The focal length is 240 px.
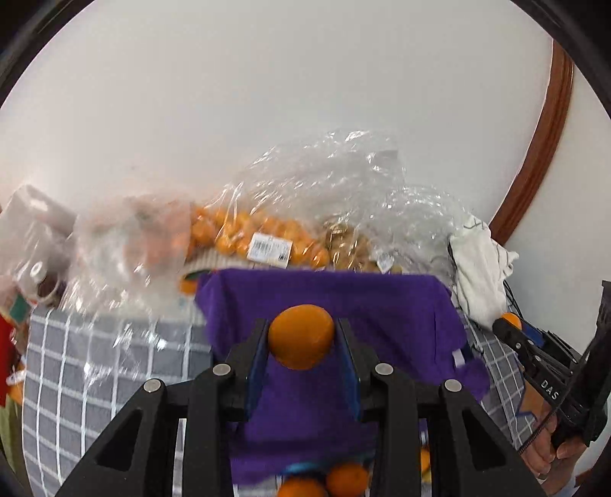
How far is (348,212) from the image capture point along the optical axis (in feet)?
1.209

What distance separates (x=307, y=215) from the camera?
14.02 inches

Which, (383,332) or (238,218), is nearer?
(383,332)

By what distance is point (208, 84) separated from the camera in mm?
233

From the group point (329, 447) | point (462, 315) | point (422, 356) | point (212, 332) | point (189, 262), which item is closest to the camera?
point (329, 447)

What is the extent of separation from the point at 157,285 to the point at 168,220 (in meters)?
0.094

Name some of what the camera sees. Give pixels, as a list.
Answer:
- crumpled clear plastic bags (343,182)

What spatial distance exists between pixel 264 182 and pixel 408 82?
29.1 centimetres

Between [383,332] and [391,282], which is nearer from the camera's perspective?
[383,332]

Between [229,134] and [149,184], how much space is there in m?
0.161

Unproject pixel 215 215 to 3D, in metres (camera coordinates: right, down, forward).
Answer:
(-0.127, -0.072, 0.322)

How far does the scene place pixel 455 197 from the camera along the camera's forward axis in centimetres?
44.7

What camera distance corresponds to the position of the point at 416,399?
0.198 ft

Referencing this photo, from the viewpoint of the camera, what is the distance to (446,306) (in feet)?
1.013

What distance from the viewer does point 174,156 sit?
0.297m

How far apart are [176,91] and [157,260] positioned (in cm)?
23.8

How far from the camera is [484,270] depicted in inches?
12.80

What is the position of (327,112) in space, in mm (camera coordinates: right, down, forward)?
(37, -228, 296)
